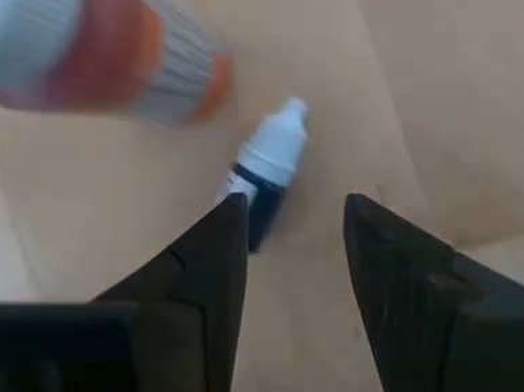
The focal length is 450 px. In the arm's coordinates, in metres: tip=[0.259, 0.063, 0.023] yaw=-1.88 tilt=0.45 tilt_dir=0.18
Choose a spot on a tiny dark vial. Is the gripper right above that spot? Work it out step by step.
Tiny dark vial: at (263, 168)
Where the gripper would land: (317, 206)
Error right in the image ≈ -0.013 m
Error up in the image ≈ 0.013 m
Image right, in the arm's axes = (cos(yaw), sin(yaw)) = (cos(-1.88), sin(-1.88)) = (-0.304, -0.953)
Image up, in the arm's axes = (-sin(yaw), cos(yaw)) = (0.953, -0.304)
Move = error right × image right + error up × image up = -0.013 × (-0.304, -0.953) + 0.013 × (0.953, -0.304) = (0.016, 0.008) m
New position = tip + move = (0.259, 0.063) + (0.016, 0.008) = (0.275, 0.071) m
Length of the move = √(0.016² + 0.008²) = 0.018 m
Lined up (within 0.02 m)? 0.018 < 0.02, so yes
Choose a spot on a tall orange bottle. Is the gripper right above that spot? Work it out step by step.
Tall orange bottle: at (28, 26)
Where the gripper would land: (317, 206)
Error right in the image ≈ -0.032 m
Error up in the image ≈ 0.034 m
Image right, in the arm's axes = (cos(yaw), sin(yaw)) = (cos(-1.88), sin(-1.88)) = (-0.304, -0.953)
Image up, in the arm's axes = (-sin(yaw), cos(yaw)) = (0.953, -0.304)
Move = error right × image right + error up × image up = -0.032 × (-0.304, -0.953) + 0.034 × (0.953, -0.304) = (0.042, 0.020) m
New position = tip + move = (0.259, 0.063) + (0.042, 0.020) = (0.301, 0.083) m
Length of the move = √(0.042² + 0.020²) = 0.047 m
Lined up (within 0.02 m)? 0.047 ≥ 0.02, so no
